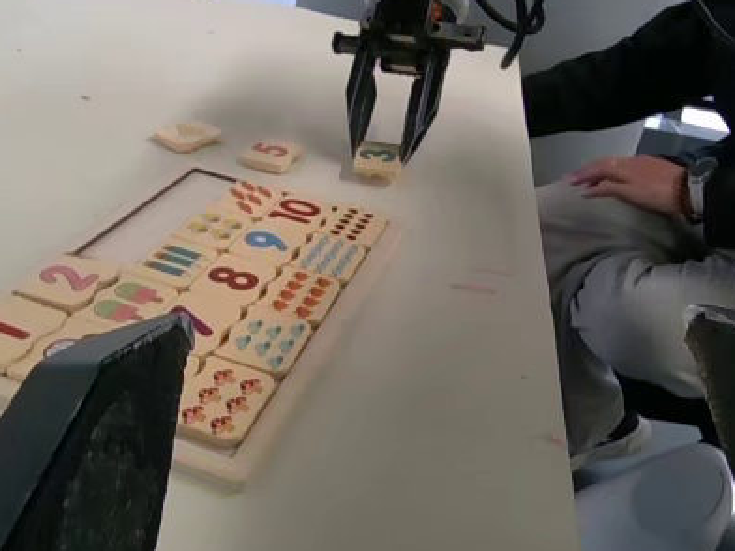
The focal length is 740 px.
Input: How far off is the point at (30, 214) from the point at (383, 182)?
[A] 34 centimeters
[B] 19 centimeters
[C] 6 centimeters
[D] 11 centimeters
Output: B
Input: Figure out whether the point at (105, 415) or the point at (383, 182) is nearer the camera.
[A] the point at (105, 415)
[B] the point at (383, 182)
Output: A
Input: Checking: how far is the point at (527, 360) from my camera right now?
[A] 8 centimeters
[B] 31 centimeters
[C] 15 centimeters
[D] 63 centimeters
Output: B
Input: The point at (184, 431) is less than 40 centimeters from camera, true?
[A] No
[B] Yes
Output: B
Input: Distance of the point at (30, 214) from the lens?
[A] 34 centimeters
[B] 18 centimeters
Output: A
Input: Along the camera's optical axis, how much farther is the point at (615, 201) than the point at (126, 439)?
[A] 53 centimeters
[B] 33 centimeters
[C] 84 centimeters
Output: C
